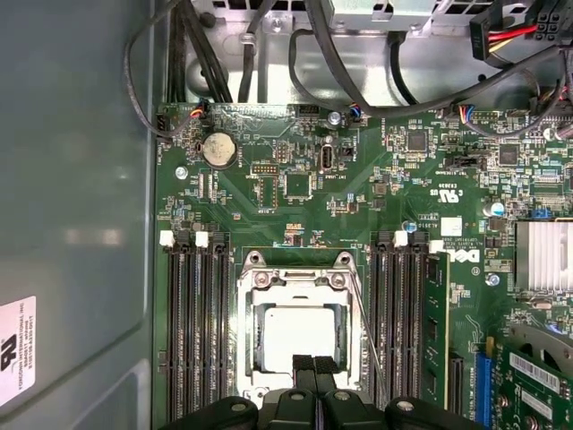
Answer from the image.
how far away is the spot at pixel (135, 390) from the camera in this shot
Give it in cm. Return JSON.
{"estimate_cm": 20.9}
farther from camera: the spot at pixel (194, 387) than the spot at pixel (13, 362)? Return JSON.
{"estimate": true}
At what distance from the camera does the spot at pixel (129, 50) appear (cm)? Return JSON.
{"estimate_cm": 18.0}
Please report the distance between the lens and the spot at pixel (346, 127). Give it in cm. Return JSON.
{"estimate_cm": 22.0}
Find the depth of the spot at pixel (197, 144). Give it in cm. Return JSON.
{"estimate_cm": 21.4}
